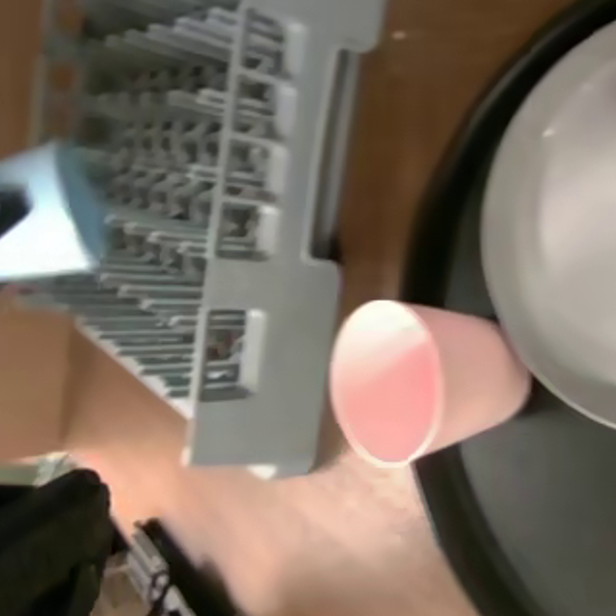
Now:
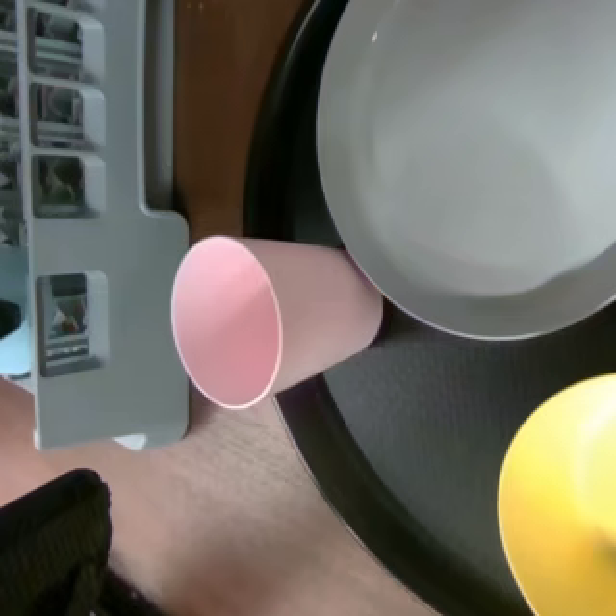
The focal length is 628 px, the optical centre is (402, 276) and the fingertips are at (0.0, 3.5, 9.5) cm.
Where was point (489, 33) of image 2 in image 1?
out of view
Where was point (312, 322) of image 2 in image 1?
[466, 392]
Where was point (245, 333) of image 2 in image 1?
[400, 394]
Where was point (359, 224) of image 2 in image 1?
[516, 302]
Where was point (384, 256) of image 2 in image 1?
[537, 336]
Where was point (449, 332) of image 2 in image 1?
[596, 419]
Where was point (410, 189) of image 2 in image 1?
[571, 274]
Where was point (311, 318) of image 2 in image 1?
[465, 388]
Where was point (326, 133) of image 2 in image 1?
[492, 211]
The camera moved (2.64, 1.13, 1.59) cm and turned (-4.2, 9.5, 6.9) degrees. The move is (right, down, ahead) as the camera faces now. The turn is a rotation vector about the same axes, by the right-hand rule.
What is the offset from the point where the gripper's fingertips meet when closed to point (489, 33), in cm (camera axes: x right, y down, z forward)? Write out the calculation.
Match in image 1: out of view, so can't triangulate
Depth by eye ≈ 27.8 cm
Right of the camera = (x - centre x) × depth / focal length = (489 - 402) × 27.8 / 628 = 3.9 cm
Down from the camera = (y - centre y) × depth / focal length = (33 - 276) × 27.8 / 628 = -10.8 cm
From the fingertips = (right, down, depth) - fingertips = (3.9, -10.8, 27.8) - (0.0, 3.5, 9.5) = (3.9, -14.3, 18.3) cm
Between the fingers? no
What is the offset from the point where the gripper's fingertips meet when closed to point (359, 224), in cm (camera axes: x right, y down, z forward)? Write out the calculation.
Match in image 1: (516, 302)
Lens distortion: small
With the camera's turn undone = (516, 302) rotated by (4.2, -9.5, -6.9) degrees = (410, 248)
Parallax in x = 410 - 359 = 51 px
Pixels from centre = 410 - 402 = 8 px
Depth = (focal length × move right - pixels from centre × move ahead) / parallax = (628 × 2.64 - 8 × 1.59) / 51 = (1657.92 - 12.72) / 51 = 1645.2 / 51 = 32.3 cm
Right of the camera = (x - centre x) × depth / focal length = (359 - 402) × 32.3 / 628 = -2.2 cm
Down from the camera = (y - centre y) × depth / focal length = (224 - 276) × 32.3 / 628 = -2.7 cm
From the fingertips = (right, down, depth) - fingertips = (-2.2, -2.7, 32.3) - (0.0, 3.5, 9.5) = (-2.2, -6.2, 22.8) cm
Between the fingers? no
